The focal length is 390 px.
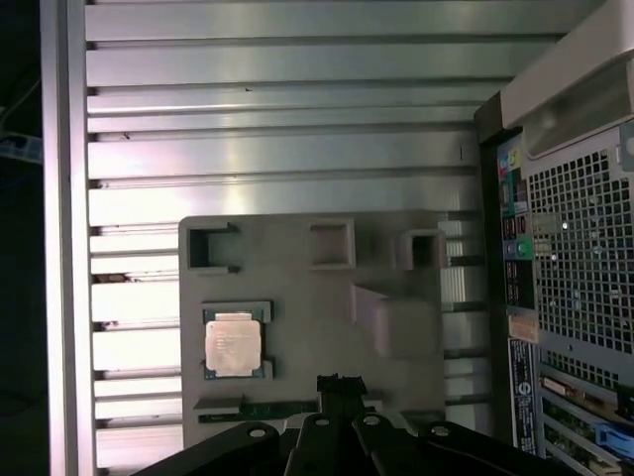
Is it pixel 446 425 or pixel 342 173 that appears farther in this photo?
pixel 342 173

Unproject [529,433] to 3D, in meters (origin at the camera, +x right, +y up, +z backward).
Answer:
(0.175, -0.157, -0.318)

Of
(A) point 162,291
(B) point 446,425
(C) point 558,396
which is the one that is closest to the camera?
(B) point 446,425

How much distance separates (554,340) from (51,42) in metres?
0.458

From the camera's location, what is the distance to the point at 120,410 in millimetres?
322

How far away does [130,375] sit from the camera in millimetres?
324

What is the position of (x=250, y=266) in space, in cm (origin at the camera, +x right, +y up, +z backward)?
(-5.5, -1.9, -32.5)

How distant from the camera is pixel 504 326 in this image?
12.63 inches

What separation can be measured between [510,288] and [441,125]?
15.1cm

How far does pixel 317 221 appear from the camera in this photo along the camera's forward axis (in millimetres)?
294

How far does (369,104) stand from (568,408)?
0.276m

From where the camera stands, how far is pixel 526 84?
0.257m

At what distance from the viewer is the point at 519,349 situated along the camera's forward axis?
0.320m

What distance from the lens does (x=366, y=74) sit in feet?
1.122

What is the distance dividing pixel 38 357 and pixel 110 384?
100.9 centimetres

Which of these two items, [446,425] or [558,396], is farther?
[558,396]

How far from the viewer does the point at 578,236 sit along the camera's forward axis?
9.38 inches

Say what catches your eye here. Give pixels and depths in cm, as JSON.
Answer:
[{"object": "cpu", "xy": [235, 345], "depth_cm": 30.7}]
